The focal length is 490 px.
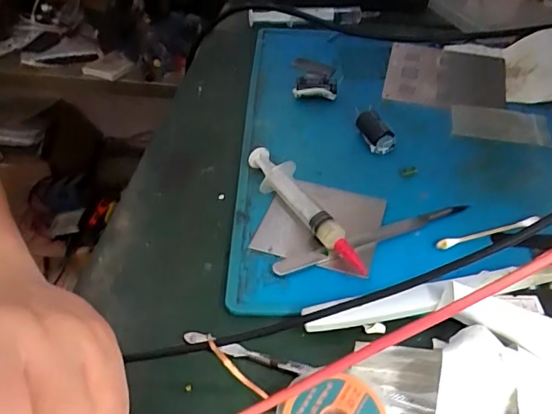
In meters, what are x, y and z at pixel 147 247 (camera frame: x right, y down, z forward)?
(-0.071, 0.022, 0.278)

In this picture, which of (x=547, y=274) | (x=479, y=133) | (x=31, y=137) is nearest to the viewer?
(x=547, y=274)

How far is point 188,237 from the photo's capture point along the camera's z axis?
286 millimetres

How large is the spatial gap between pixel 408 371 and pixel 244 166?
165mm

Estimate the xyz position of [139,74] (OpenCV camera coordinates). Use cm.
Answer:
(-28.4, -27.6, 104.8)

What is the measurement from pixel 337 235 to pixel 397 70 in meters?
0.206

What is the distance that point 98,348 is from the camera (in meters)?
0.180

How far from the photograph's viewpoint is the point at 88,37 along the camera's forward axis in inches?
40.48

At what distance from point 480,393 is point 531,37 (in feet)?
1.108

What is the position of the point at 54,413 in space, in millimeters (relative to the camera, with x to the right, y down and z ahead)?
(-65, 61, 149)

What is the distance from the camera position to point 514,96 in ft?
1.288

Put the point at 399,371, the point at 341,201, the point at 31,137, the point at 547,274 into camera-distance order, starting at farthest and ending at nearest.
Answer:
the point at 31,137 > the point at 341,201 > the point at 547,274 > the point at 399,371

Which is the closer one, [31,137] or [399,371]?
[399,371]

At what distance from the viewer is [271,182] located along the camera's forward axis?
30.2cm

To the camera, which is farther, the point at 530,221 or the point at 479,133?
the point at 479,133

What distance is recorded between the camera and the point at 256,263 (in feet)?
0.868

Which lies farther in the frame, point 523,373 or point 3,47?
point 3,47

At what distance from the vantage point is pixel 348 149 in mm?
342

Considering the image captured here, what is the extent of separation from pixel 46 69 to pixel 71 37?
108 mm

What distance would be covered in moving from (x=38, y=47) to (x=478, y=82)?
90.3 centimetres

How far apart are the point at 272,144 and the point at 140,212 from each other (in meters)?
0.106

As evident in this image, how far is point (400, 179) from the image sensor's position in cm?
32.1

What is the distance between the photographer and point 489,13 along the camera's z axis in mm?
645
